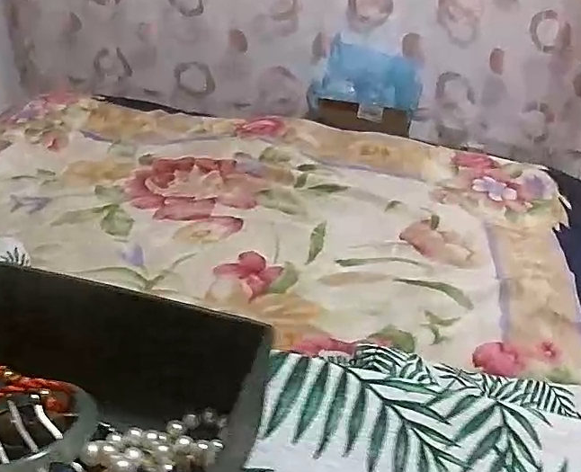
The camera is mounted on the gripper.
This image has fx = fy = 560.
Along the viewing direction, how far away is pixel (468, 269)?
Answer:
895 millimeters.
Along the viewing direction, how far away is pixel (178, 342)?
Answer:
200 millimeters.
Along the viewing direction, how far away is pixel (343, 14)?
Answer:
1843 millimeters.
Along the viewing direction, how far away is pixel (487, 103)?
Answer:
1855 millimeters.
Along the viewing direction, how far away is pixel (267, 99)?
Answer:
2025 millimeters.
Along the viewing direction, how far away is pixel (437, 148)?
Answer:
1308 millimeters.
